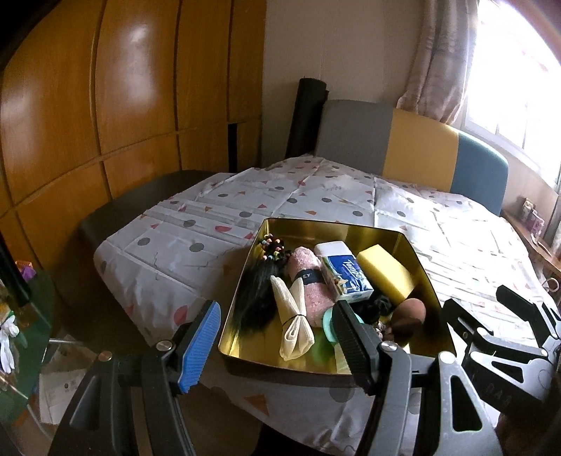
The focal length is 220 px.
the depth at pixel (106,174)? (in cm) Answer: 57.2 centimetres
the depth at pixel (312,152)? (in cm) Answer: 114.0 centimetres
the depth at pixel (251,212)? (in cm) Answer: 51.3 centimetres
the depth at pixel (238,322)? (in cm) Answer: 25.2 centimetres
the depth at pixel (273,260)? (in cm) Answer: 31.5 centimetres
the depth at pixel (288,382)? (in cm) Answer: 19.7 centimetres
